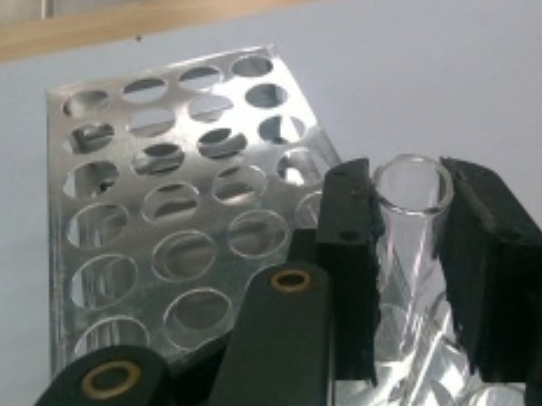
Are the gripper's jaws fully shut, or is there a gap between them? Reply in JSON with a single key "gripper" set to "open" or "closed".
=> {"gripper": "open"}
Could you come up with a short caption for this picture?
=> Robot gripper at a test-tube rack
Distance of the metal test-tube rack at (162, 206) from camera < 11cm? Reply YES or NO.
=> NO
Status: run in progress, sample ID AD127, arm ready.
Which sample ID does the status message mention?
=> AD127
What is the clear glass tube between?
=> The clear glass tube is between the two black jaws of the gripper.
